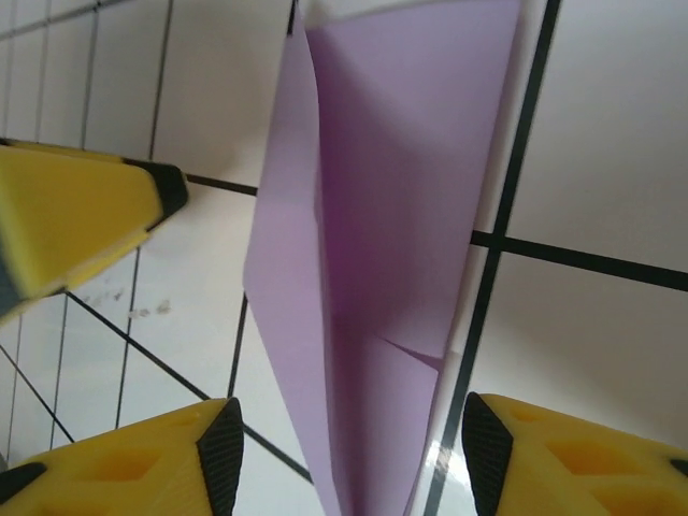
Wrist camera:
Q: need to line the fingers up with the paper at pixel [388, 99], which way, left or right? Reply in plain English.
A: In this image, the paper at pixel [388, 99] sits on the gripper's right.
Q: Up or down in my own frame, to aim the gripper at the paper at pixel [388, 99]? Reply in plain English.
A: For pointing at the paper at pixel [388, 99], the required vertical shift in the gripper's frame is up.
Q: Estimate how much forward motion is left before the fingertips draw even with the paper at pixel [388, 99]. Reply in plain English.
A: In the gripper's forward direction, the gap from the tips to the paper at pixel [388, 99] measures 8.0 cm.
